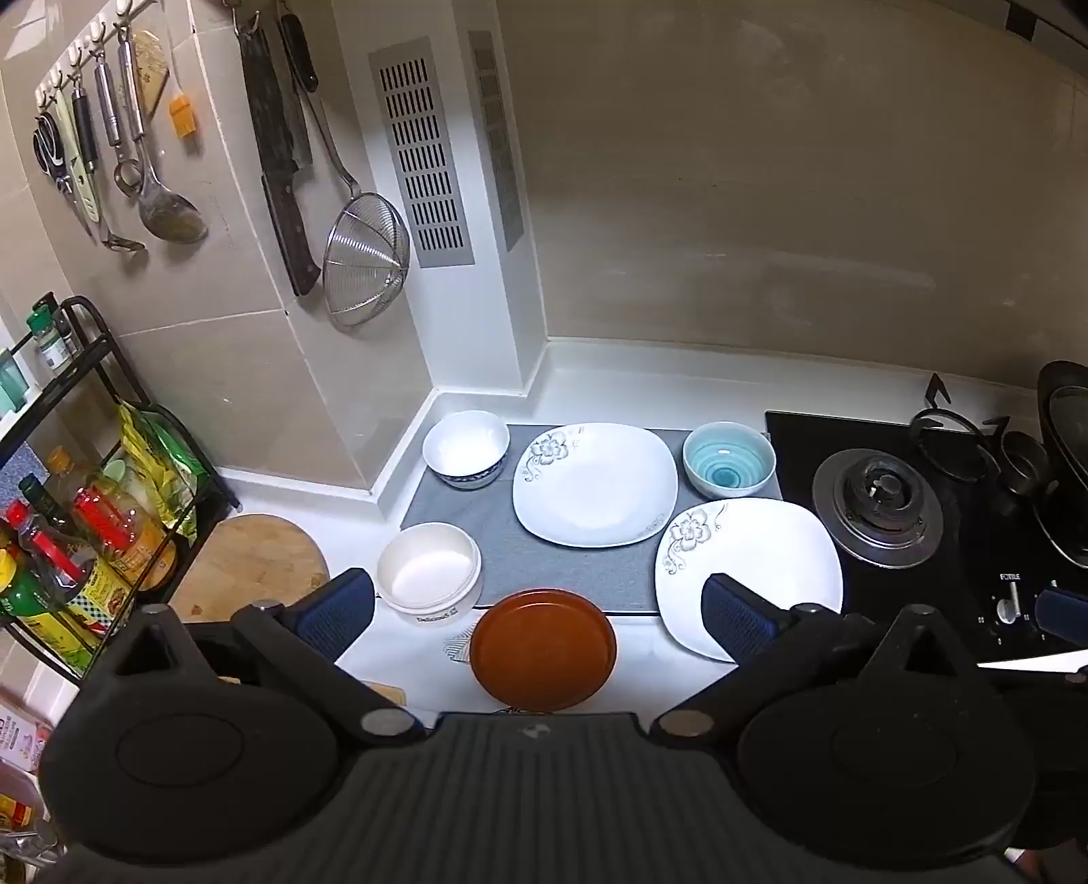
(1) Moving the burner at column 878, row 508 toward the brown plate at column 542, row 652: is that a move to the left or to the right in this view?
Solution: Left.
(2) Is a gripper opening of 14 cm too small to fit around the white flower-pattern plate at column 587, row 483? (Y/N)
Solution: Y.
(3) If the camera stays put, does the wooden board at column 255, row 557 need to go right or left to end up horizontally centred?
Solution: Right.
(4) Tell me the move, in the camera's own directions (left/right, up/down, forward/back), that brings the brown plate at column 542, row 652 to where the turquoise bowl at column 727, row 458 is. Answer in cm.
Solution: Right 25.1 cm, up 20.2 cm, forward 15.3 cm.
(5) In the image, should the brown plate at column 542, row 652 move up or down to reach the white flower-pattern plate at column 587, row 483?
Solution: Up.
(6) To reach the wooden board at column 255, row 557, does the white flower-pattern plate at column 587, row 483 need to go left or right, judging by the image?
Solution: Left.
